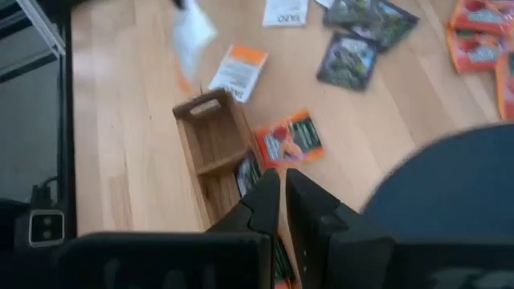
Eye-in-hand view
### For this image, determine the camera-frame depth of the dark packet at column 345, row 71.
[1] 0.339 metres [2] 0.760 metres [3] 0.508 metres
1

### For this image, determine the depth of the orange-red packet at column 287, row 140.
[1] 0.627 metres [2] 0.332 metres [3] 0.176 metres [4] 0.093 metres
2

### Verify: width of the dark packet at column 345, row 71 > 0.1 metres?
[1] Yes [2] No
2

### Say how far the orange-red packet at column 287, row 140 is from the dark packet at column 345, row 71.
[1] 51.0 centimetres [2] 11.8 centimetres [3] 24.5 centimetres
2

